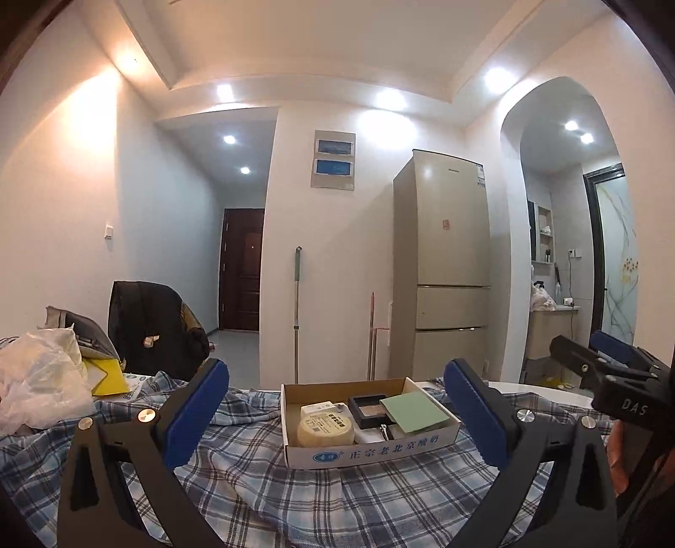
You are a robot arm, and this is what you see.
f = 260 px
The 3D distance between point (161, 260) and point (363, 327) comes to 7.2 feet.
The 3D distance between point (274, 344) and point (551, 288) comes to 9.0 feet.
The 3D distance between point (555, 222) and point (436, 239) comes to 6.7 feet.
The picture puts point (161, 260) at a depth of 7.5 feet.
